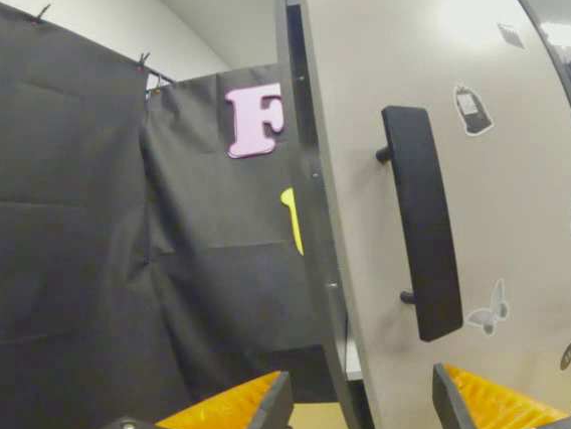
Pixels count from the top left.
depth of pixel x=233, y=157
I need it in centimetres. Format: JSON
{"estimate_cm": 111.2}

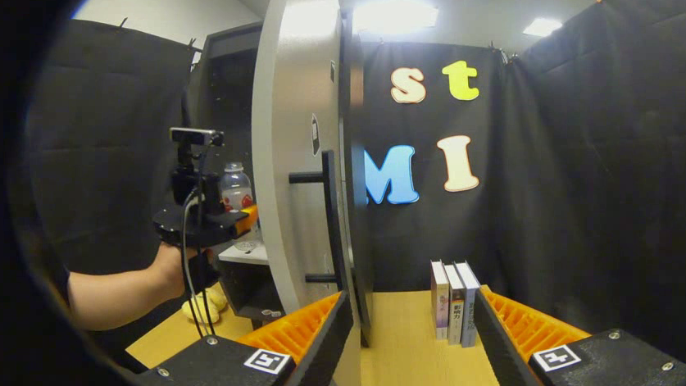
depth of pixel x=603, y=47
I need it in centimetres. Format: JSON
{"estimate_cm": 39.5}

